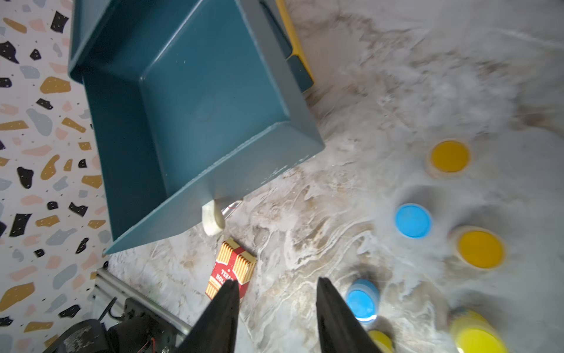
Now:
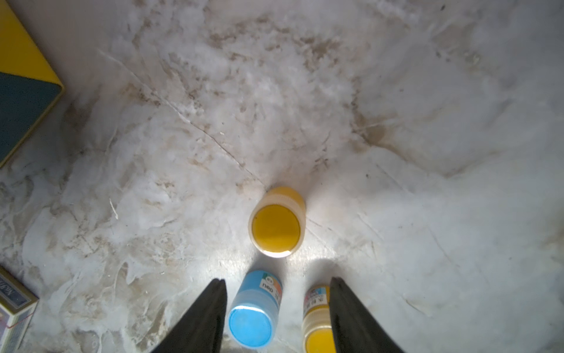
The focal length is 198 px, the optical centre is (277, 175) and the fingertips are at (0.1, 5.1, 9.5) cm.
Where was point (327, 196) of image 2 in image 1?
[484, 156]
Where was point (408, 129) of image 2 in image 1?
out of view
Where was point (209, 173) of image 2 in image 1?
[388, 135]
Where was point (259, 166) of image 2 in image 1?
[428, 134]
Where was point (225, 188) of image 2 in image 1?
[398, 145]
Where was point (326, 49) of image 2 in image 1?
[497, 68]
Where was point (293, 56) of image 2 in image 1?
[469, 71]
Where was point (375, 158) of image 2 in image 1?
[533, 134]
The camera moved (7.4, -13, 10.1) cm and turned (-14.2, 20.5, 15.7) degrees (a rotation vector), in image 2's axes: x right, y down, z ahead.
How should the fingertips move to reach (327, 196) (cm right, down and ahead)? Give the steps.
Same point in image 1: (484, 156)
Lens distortion: small
With the camera's turn undone = (484, 156) rotated by (14.2, -20.5, -15.7) degrees = (367, 77)
Shift in y = 77 − 196 = -119 px
Pixels from centre = 77 − 175 = -98 px
Depth = (focal length × move down − pixels from centre × move ahead) ÷ shift = (198 × (-13) − (-98) × 10.1) ÷ (-119) = (-2574 − (-989.8)) ÷ (-119) = -1584.2 ÷ (-119) = 13.3 cm
Right of the camera = (x − centre x) × depth ÷ focal length = (327 − 277) × 13.3 ÷ 198 = 3.4 cm
Down from the camera = (y − centre y) × depth ÷ focal length = (196 − 175) × 13.3 ÷ 198 = 1.4 cm
From the fingertips = (right, down, depth) − fingertips = (3.4, 1.4, 13.3) − (0.1, 5.1, 9.5) = (3.3, -3.7, 3.8) cm
Would the fingertips close on that exact spot? no
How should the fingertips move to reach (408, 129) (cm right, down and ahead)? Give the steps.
Same point in image 1: out of view, so can't triangulate
Estimated depth ≈ 12.4 cm
Right of the camera ≈ 8.2 cm
Down from the camera ≈ -2.7 cm
From the fingertips = (right, down, depth) − fingertips = (8.2, -2.7, 12.4) − (0.1, 5.1, 9.5) = (8.1, -7.8, 2.9) cm
Would the fingertips close on that exact spot? no
